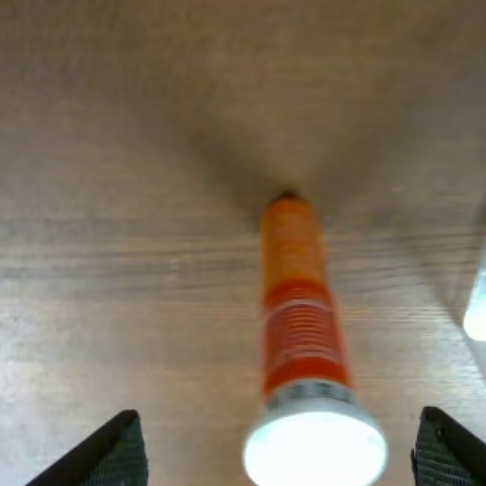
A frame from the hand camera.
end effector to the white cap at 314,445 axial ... 1.4cm
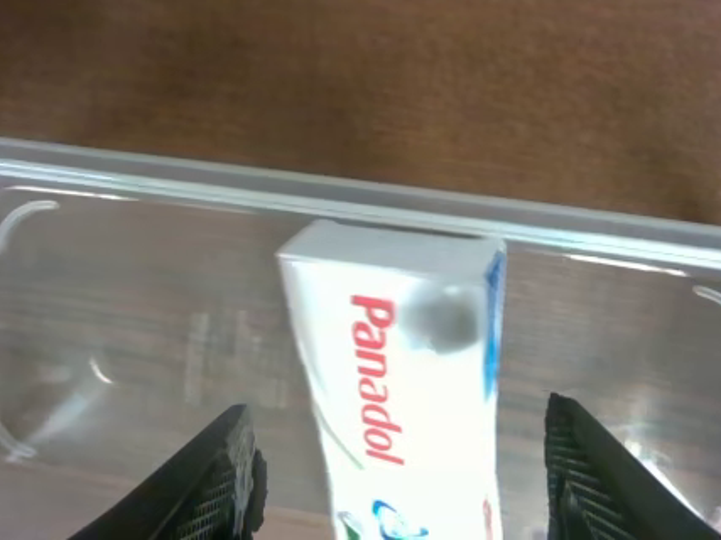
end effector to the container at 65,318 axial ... 10.8cm
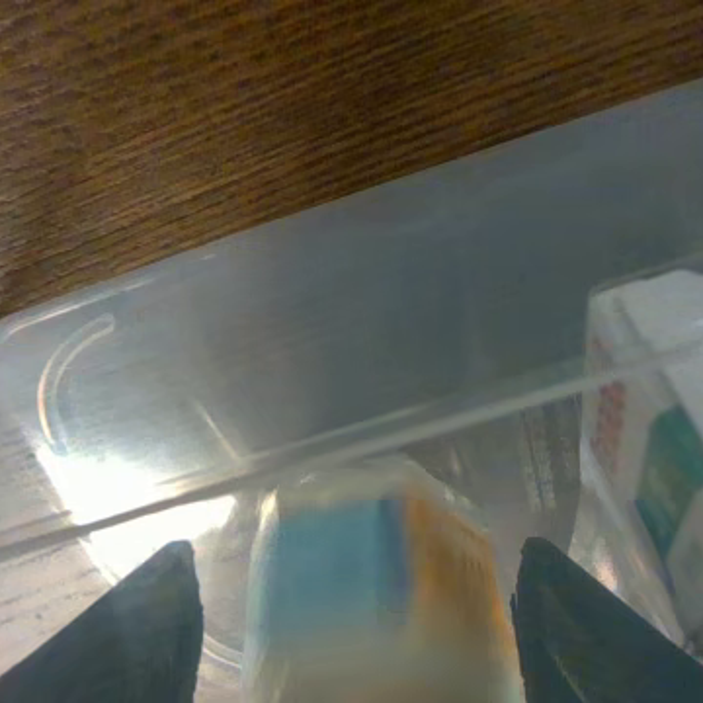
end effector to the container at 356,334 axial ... 3.2cm
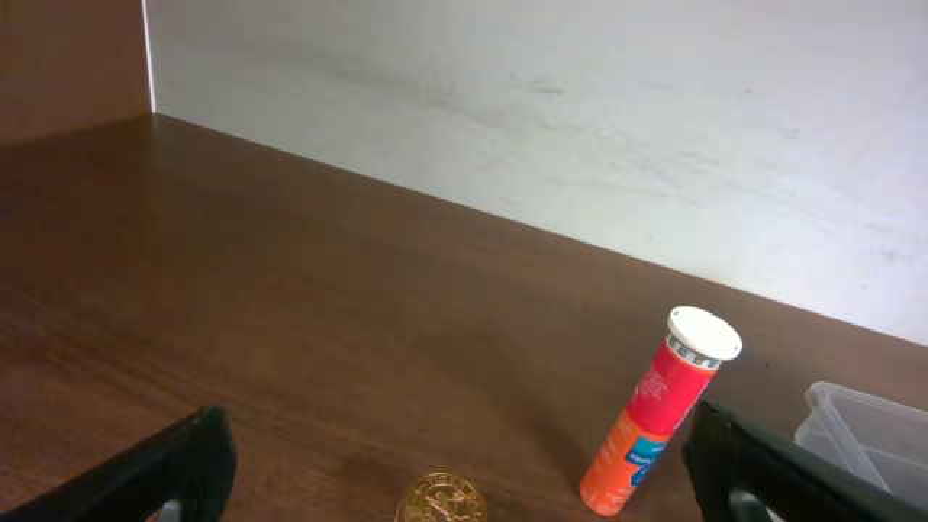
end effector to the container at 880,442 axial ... 13.2cm
